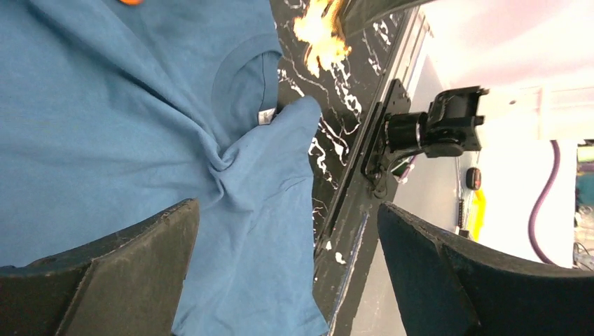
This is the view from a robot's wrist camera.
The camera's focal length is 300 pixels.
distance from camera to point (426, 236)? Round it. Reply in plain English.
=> Maybe 4 in.
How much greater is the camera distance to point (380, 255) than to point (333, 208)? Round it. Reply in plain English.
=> Point (380, 255) is 4 in farther back.
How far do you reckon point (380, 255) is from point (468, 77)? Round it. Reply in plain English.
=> 19 in
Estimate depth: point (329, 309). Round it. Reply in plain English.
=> Somewhere near 16 in.
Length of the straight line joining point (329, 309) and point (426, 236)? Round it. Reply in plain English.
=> About 14 in, straight-line.
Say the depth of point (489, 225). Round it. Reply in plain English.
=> It's about 82 in away.
